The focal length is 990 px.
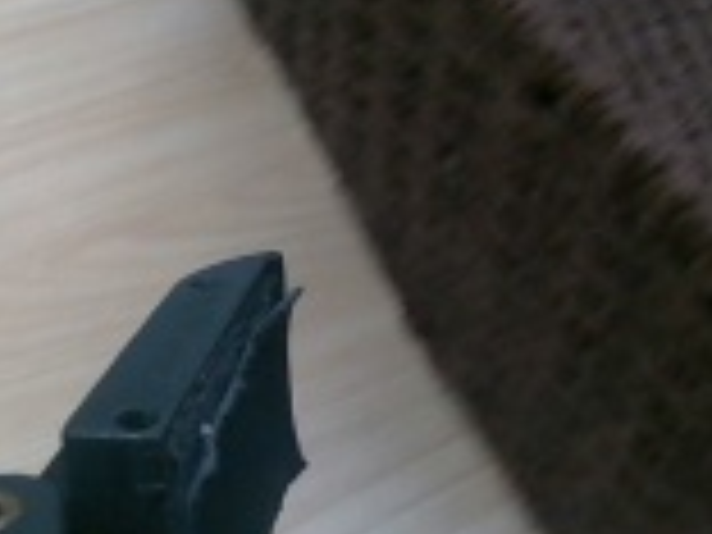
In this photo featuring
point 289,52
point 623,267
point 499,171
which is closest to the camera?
point 623,267

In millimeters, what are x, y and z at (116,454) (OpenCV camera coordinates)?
(-16, 13, 70)

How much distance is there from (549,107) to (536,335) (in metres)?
0.06

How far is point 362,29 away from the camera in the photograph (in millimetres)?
247

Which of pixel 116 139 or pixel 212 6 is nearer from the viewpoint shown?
pixel 116 139

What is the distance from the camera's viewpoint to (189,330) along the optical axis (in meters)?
0.09

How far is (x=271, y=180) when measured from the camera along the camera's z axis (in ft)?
1.01

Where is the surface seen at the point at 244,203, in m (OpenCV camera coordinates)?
(-0.033, -0.019, 0.303)

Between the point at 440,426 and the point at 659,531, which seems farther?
the point at 440,426

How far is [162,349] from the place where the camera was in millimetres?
82

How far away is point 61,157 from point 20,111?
0.083ft

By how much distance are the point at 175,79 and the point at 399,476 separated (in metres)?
0.16

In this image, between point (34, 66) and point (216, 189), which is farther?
point (34, 66)

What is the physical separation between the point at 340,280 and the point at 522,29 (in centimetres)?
12.3

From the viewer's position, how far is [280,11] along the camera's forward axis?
1.025ft

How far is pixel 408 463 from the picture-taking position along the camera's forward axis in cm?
25.0

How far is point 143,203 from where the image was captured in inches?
11.92

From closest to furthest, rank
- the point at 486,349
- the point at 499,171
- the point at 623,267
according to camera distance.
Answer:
the point at 623,267, the point at 499,171, the point at 486,349

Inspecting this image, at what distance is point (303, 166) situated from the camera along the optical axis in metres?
0.31

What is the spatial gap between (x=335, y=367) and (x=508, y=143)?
0.312 feet

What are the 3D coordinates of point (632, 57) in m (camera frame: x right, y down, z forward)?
(0.094, -0.072, 0.331)

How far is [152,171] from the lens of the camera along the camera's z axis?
0.31 metres

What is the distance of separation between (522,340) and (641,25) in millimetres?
171
